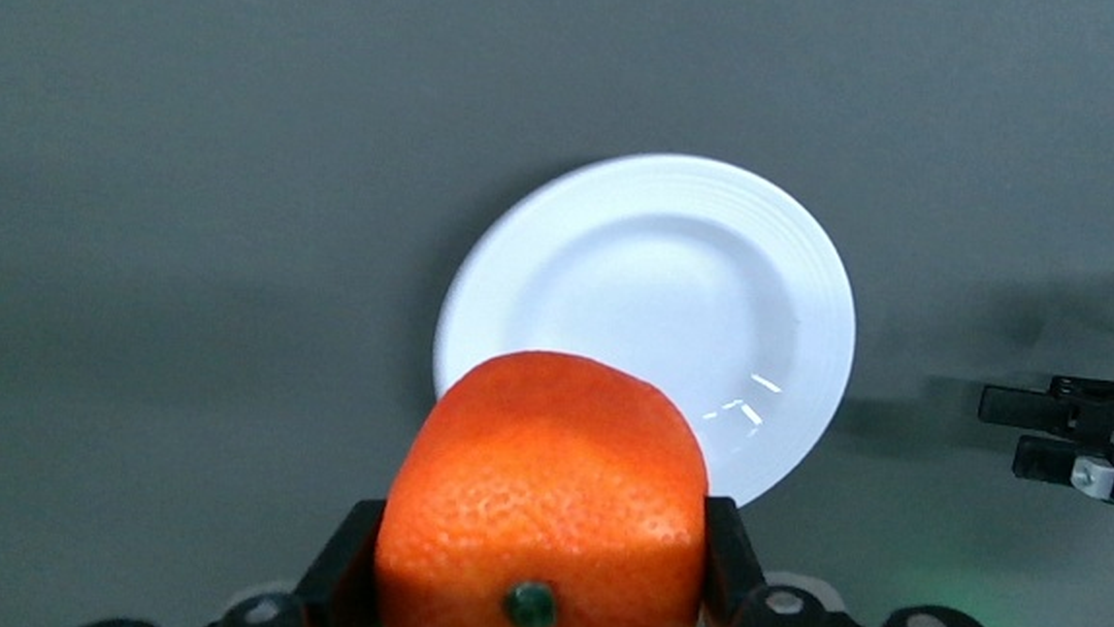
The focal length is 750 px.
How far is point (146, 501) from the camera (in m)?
0.416
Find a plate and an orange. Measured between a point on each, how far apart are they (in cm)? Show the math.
Plate: pixel (676, 270), depth ≈ 40.2 cm
Orange: pixel (542, 534), depth ≈ 12.6 cm
Difference in the image plane ≈ 7.1 cm
Depth difference = 40.2 − 12.6 = 27.6 cm
Straight-line distance = √(difference in the image plane² + depth difference²) = √(7.1² + 27.6²) = 28.5 cm
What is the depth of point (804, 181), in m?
0.405
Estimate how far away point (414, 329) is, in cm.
40.4
